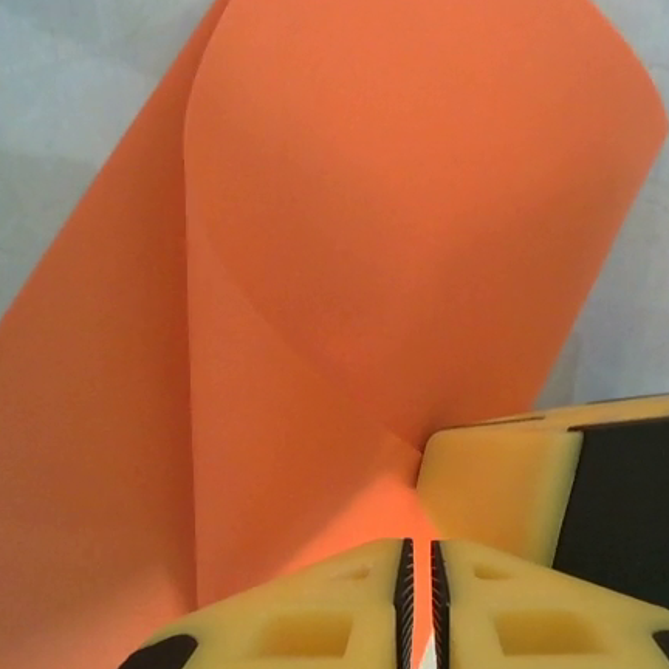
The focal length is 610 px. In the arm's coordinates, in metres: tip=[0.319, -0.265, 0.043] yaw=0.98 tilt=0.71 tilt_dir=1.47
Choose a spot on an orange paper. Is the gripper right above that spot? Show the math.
Orange paper: pixel (335, 253)
Going straight down, the gripper lands at: (339, 516)
Offset right in the picture ≈ -0.001 m
Offset up in the picture ≈ 0.048 m
Picture right, in the arm's axes = (cos(yaw), sin(yaw)) = (cos(0.98), sin(0.98)) = (0.557, 0.830)
Picture up, in the arm's axes = (-sin(yaw), cos(yaw)) = (-0.830, 0.557)
Move = offset right × picture right + offset up × picture up = -0.001 × (0.557, 0.830) + 0.048 × (-0.830, 0.557) = (-0.040, 0.026) m
Target = tip + move = (0.319, -0.265) + (-0.040, 0.026) = (0.279, -0.239) m
Distance to move = √((-0.040)² + 0.026²) = 0.048 m
Lined up (within 0.02 m)? 0.048 ≥ 0.02, so no
